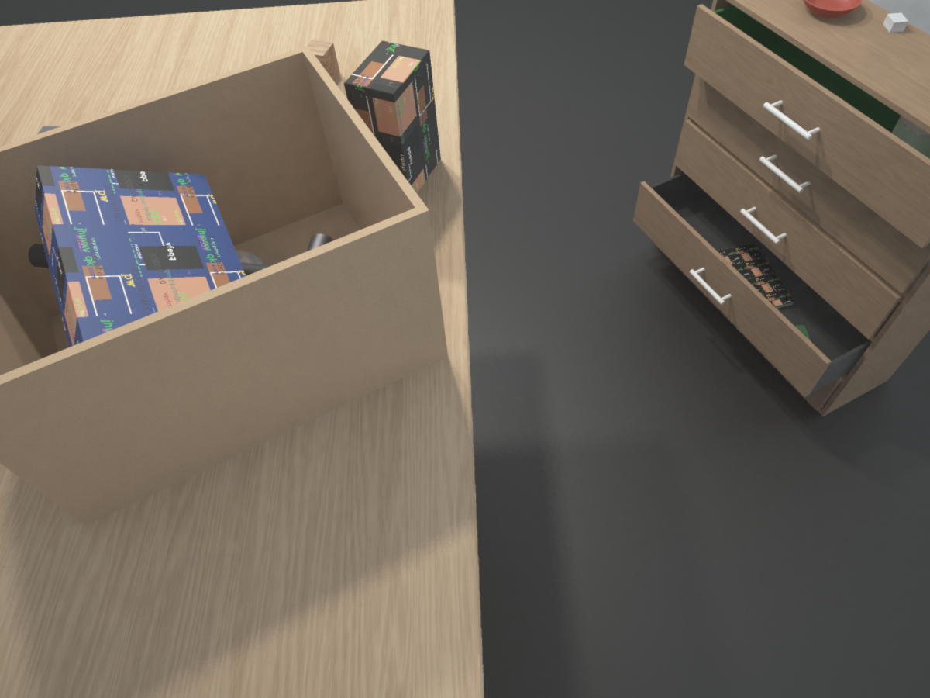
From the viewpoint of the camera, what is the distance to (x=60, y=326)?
813mm

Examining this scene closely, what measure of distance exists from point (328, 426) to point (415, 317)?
151 mm

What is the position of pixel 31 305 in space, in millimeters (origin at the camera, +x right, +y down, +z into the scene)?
(-493, -49, 775)

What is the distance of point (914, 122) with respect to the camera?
1.169m

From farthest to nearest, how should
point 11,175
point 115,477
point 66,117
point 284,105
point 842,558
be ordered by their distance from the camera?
point 842,558, point 66,117, point 284,105, point 11,175, point 115,477

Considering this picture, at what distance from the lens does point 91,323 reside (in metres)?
0.551

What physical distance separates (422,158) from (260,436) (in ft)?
1.393

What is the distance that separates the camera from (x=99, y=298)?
0.569 metres

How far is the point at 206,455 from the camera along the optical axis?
2.230 ft

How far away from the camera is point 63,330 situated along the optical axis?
810mm

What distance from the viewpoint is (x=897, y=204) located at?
119.6 cm

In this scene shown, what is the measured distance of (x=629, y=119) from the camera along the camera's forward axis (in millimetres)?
2405

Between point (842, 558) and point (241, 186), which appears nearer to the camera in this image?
point (241, 186)

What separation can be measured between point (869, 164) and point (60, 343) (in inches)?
51.33

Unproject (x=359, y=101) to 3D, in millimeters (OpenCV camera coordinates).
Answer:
(-124, -292, 806)

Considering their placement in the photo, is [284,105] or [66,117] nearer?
[284,105]

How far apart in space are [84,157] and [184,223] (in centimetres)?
14.8
